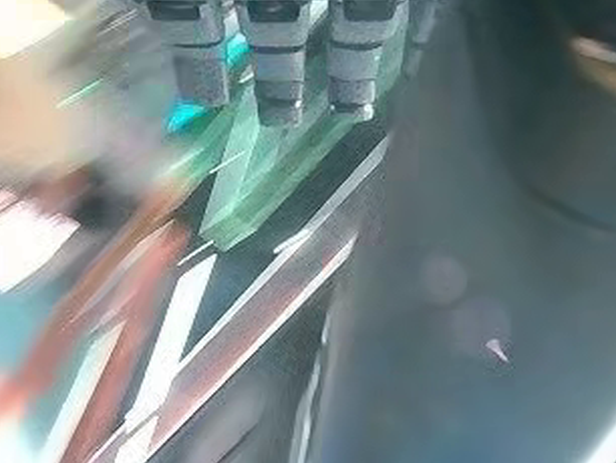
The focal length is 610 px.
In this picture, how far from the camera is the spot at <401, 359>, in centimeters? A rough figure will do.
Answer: 7 centimeters
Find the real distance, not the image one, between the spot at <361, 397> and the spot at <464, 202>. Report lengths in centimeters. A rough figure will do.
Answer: 3 centimeters
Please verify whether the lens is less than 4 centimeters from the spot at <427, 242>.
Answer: no
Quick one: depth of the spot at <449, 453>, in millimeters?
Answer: 77 millimeters
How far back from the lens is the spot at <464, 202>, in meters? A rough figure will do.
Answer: 0.06 meters
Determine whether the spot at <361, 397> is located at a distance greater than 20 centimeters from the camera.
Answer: no
